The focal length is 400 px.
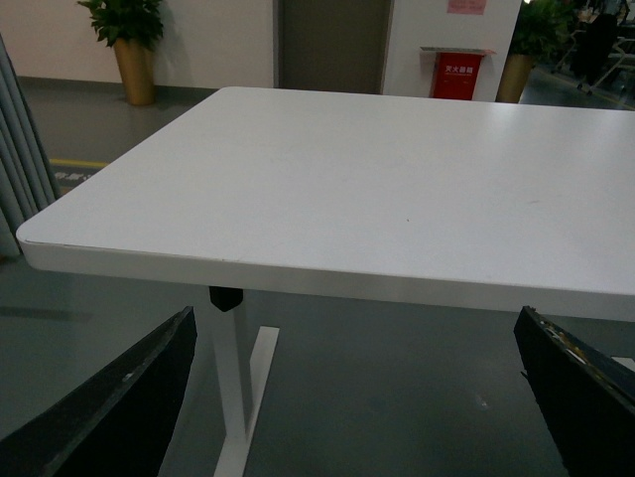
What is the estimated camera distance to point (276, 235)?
0.333m

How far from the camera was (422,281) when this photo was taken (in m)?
0.292

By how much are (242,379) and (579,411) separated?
28.29 inches

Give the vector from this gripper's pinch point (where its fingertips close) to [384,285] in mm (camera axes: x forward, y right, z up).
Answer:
(196, 42, -10)

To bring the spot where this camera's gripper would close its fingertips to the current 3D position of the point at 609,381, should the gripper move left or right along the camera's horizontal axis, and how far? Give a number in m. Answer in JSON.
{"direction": "right", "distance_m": 0.045}

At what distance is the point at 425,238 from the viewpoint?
338 millimetres

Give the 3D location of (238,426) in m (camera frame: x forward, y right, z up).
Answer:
(0.806, -0.161, -0.373)

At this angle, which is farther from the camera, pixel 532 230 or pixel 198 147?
pixel 198 147

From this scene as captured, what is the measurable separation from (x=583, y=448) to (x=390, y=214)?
12.03 inches

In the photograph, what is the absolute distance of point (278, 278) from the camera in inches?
11.89

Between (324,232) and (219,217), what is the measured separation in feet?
0.316

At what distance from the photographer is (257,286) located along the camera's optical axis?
0.308 meters

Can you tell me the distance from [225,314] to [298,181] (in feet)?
0.936

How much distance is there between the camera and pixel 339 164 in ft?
1.577

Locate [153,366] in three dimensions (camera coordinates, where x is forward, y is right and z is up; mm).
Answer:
(79, -33, -24)

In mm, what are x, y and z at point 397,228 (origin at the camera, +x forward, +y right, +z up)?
(353, 71, 14)

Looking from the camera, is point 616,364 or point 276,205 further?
point 276,205

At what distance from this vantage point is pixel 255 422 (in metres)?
0.974

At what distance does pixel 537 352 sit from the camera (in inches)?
3.61

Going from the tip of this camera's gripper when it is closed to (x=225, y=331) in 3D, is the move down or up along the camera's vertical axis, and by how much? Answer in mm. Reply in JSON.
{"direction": "down", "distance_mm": 123}

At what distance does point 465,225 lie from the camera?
36.3cm

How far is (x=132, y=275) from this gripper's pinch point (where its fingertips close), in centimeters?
26.5

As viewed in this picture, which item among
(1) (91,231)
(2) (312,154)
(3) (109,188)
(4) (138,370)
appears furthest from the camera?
(2) (312,154)

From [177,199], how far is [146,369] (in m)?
0.330

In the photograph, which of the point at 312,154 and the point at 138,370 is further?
the point at 312,154

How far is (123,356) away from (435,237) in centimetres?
29.9

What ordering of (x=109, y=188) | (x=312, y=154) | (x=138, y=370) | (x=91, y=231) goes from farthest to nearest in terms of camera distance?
(x=312, y=154) → (x=109, y=188) → (x=91, y=231) → (x=138, y=370)
